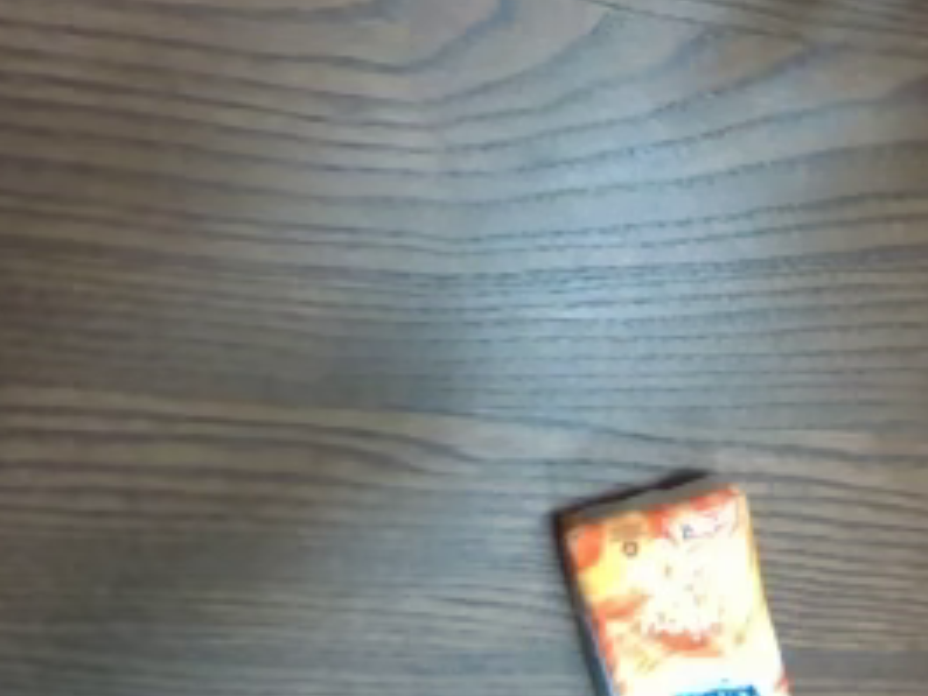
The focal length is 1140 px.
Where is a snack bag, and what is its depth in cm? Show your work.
Pixel: (660, 547)
Edges: (591, 638), (761, 598)
Span in the image = sqrt((761 - 591)**2 + (638 - 598)**2) = 175 px
Actual span ~ 5.1 cm
Distance from the camera = focal length * actual span / span in the image = 1140 * 5.1 / 175 = 33.2 cm
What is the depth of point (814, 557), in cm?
37.1
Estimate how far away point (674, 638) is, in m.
0.330
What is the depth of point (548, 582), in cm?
35.0
